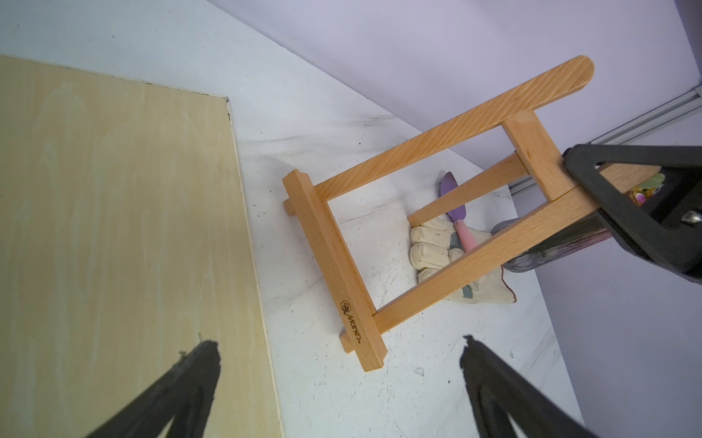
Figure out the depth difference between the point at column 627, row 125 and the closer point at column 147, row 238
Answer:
32.5 centimeters.
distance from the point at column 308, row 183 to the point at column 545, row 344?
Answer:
56.0 centimeters.
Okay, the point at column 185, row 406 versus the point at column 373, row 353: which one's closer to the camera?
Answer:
The point at column 185, row 406.
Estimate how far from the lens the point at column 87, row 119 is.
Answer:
22.0 centimeters.
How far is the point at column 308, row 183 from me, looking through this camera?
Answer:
26.3 centimeters.
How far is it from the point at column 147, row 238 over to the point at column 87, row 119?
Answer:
11.7 centimeters.
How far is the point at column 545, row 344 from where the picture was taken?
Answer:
48.7 centimeters.
